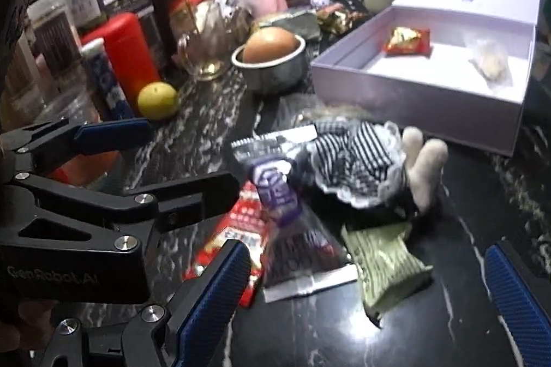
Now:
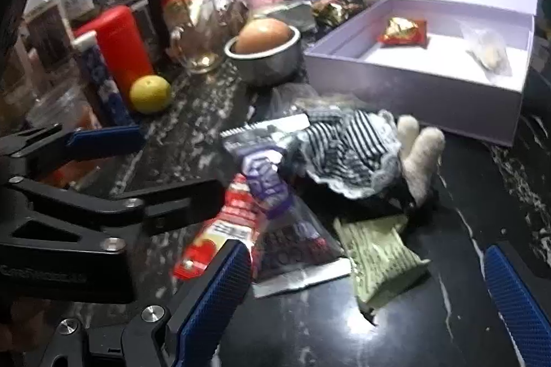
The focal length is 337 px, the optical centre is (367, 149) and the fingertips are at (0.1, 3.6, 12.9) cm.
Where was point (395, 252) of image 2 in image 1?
[400, 258]
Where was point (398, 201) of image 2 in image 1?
[403, 210]
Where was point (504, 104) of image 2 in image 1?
[505, 114]
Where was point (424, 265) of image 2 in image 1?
[427, 271]
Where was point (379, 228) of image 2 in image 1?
[385, 235]
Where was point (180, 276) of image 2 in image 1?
[188, 280]
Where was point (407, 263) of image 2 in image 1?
[412, 269]
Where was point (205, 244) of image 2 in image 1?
[214, 250]
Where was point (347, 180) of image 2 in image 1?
[354, 189]
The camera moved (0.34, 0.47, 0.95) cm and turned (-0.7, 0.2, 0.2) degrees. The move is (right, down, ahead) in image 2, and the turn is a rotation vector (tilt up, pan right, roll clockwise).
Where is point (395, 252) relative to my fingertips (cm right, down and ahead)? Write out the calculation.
In image 1: (400, 258)
Lens distortion: small
With the camera's turn undone = (400, 258) rotated by (0.7, -0.2, -0.2) degrees = (399, 253)
Disparity in x = 399 - 395 = 4 px, too small to triangulate
Estimated depth ~ 19.6 cm
Right of the camera ~ 1.7 cm
Down from the camera ~ 6.2 cm
Offset = (right, down, depth) - fingertips = (1.7, 6.2, 19.6) - (0.1, 3.6, 12.9) = (1.6, 2.6, 6.7) cm
Is that point where the fingertips would close? no
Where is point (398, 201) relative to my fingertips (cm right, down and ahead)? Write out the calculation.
In image 1: (403, 210)
Lens distortion: small
With the camera's turn undone = (403, 210) rotated by (0.7, -0.2, -0.2) degrees = (402, 206)
Disparity in y = 206 - 201 = 5 px, too small to triangulate
Estimated depth ~ 22.4 cm
Right of the camera = (x - centre x) * depth / focal length = (398 - 367) * 22.4 / 337 = 2.1 cm
Down from the camera = (y - centre y) * depth / focal length = (201 - 149) * 22.4 / 337 = 3.5 cm
Offset = (right, down, depth) - fingertips = (2.1, 3.5, 22.4) - (0.1, 3.6, 12.9) = (2.0, -0.1, 9.5) cm
Is that point where the fingertips would close? no
